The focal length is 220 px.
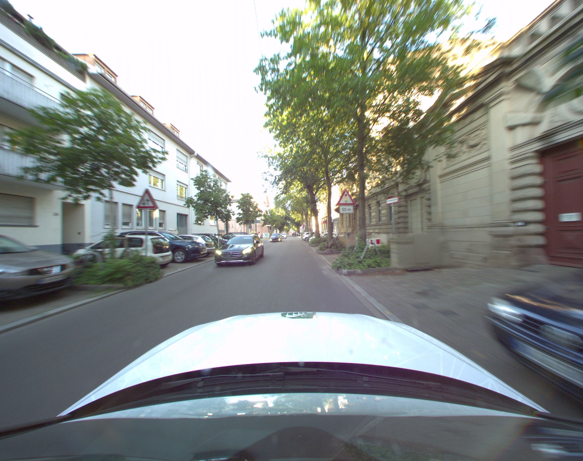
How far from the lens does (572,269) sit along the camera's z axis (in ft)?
7.94

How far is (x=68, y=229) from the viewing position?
12.2 m

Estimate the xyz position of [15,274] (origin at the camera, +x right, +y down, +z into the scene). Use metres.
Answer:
(-5.84, 0.93, 4.55)

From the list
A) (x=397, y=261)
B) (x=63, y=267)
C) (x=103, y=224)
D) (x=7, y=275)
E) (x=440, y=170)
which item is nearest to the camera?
(x=7, y=275)

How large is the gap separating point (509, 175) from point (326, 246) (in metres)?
10.2

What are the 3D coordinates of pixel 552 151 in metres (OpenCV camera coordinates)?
(8.32, -2.48, 7.07)

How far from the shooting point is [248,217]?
29.1m

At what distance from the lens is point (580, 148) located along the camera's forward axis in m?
6.36

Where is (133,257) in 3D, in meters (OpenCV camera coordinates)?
(-5.47, 0.93, 7.34)

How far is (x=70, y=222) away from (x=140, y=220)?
16.3 ft

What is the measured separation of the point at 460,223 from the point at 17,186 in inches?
782

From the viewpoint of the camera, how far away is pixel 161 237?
381 inches

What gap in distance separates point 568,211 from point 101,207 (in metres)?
21.2

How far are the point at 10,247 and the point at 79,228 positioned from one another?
864cm

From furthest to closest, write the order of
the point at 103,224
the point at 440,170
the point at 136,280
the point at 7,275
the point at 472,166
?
the point at 103,224 > the point at 440,170 > the point at 472,166 > the point at 136,280 > the point at 7,275

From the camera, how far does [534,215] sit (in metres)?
7.35

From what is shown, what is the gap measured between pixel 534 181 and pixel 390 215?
1160cm

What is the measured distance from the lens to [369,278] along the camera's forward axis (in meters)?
6.90

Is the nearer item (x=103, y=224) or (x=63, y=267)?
(x=63, y=267)

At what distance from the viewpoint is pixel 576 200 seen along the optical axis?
650cm

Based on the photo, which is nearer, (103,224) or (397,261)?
(397,261)

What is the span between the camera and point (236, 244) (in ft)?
35.4
